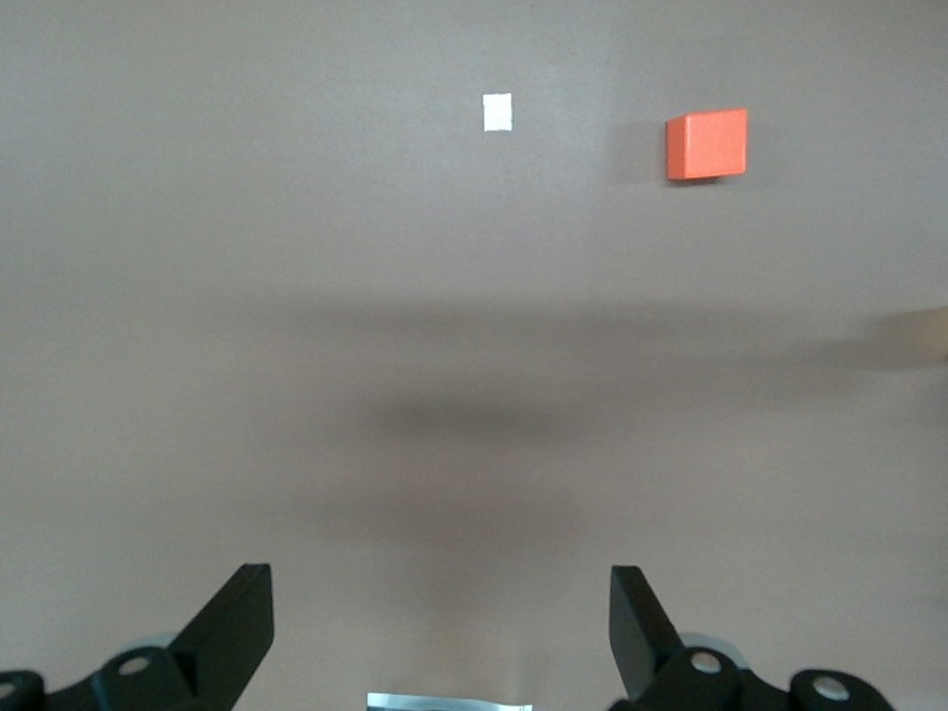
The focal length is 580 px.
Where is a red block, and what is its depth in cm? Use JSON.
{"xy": [705, 141], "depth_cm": 45.7}
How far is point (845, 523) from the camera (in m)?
0.604
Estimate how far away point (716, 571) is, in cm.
62.1
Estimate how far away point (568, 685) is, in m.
0.670
